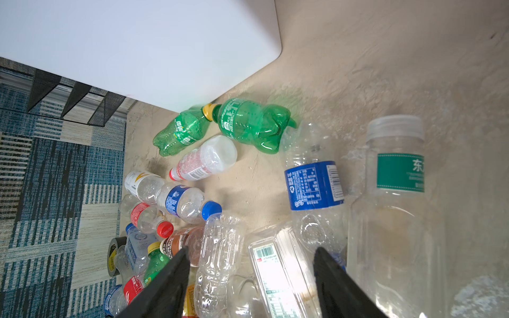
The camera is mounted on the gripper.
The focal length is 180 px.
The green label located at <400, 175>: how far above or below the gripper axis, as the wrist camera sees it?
Should be 1.3 centimetres up.

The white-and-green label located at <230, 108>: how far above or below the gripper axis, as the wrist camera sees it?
Should be 3.0 centimetres up.

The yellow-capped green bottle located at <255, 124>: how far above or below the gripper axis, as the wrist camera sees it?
Should be 1.9 centimetres up.

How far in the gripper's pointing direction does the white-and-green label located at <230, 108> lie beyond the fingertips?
The white-and-green label located at <230, 108> is 19.7 centimetres ahead.

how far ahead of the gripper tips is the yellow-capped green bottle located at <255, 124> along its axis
16.2 centimetres or so.

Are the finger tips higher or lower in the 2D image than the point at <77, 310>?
In the 2D image, the finger tips appear higher than the point at <77, 310>.

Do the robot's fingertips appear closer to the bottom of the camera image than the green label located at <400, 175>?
Yes.

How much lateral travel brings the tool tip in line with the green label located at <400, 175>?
Around 11.8 centimetres right.

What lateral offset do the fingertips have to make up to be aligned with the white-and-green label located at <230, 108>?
Should be 2.7 centimetres left.

